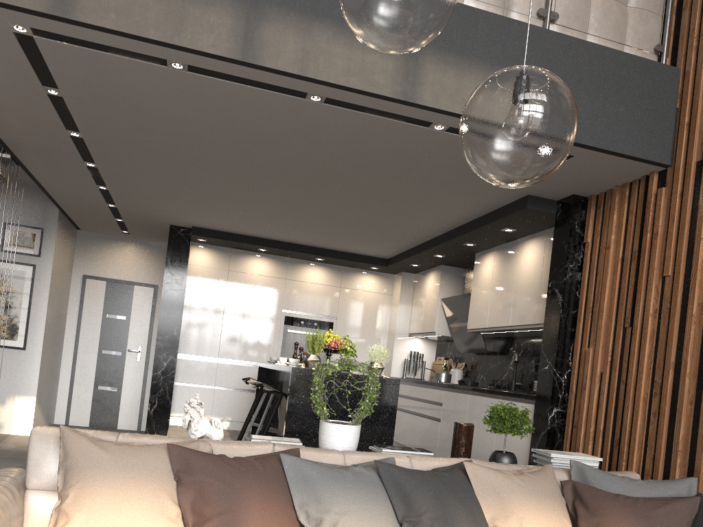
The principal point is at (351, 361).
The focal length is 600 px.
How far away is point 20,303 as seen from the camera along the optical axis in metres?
6.88

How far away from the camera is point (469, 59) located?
3.31m

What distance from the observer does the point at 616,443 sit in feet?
12.7

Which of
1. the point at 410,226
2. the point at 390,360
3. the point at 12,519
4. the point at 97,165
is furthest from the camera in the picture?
the point at 390,360

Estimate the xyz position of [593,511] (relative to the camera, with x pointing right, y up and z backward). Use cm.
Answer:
(108, -67, -267)

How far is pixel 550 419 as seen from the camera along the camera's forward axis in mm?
4380

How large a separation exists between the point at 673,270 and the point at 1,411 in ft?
22.5

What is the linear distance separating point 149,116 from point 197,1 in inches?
42.5

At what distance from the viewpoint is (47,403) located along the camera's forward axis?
758 centimetres

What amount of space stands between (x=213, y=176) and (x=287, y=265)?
286 centimetres

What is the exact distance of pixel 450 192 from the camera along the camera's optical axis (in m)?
4.69

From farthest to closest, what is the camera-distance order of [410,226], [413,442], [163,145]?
[413,442] → [410,226] → [163,145]

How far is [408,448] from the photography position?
10.6ft

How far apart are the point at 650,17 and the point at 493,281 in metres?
2.57

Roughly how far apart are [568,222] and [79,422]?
22.1ft

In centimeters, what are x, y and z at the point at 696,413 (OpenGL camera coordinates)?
(190, -29, -330)

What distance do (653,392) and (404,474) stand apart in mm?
1947

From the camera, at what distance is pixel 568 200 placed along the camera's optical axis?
4455 mm

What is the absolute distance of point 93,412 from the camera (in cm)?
821

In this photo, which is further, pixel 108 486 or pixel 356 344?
pixel 356 344

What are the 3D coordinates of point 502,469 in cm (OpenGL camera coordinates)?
(74, -53, -293)

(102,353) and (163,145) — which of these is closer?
(163,145)

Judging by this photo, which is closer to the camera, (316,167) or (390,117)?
(390,117)
